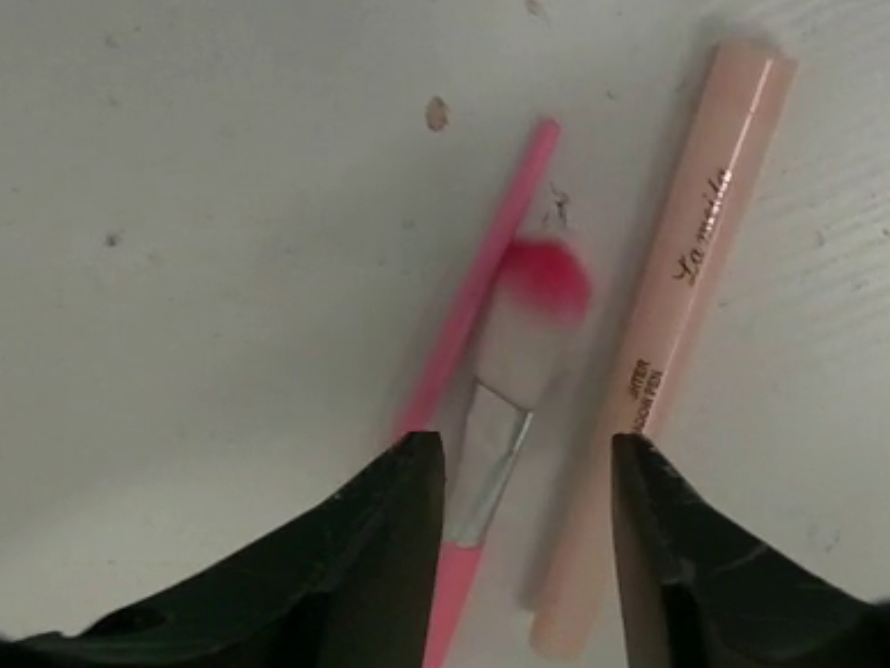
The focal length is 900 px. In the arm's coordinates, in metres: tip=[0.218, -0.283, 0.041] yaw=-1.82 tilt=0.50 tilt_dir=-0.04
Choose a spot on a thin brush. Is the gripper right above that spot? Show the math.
Thin brush: at (485, 391)
Going straight down, the gripper lands at: (540, 382)
Gap right in the picture ≈ -0.011 m
Gap up in the picture ≈ -0.003 m
Picture right, in the arm's axes = (cos(yaw), sin(yaw)) = (cos(-1.82), sin(-1.82)) = (-0.247, -0.969)
Picture up, in the arm's axes = (-sin(yaw), cos(yaw)) = (0.969, -0.247)
Move = gap right · picture right + gap up · picture up = -0.011 · (-0.247, -0.969) + (-0.003) · (0.969, -0.247) = (0.000, 0.011) m
Goal = tip + move = (0.218, -0.283) + (0.000, 0.011) = (0.218, -0.272) m
Length of the move = √(0.000² + 0.011²) = 0.011 m
Lined up (within 0.02 m)? 0.011 < 0.02, so yes
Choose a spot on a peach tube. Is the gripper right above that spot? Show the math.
Peach tube: at (686, 272)
Going straight down, the gripper lands at: (540, 382)
Gap right in the picture ≈ 0.027 m
Gap up in the picture ≈ 0.024 m
Picture right, in the arm's axes = (cos(yaw), sin(yaw)) = (cos(-1.82), sin(-1.82)) = (-0.247, -0.969)
Picture up, in the arm's axes = (-sin(yaw), cos(yaw)) = (0.969, -0.247)
Move = gap right · picture right + gap up · picture up = 0.027 · (-0.247, -0.969) + 0.024 · (0.969, -0.247) = (0.017, -0.032) m
Goal = tip + move = (0.218, -0.283) + (0.017, -0.032) = (0.235, -0.315) m
Length of the move = √(0.017² + (-0.032)²) = 0.036 m
Lined up (within 0.02 m)? 0.036 ≥ 0.02, so no
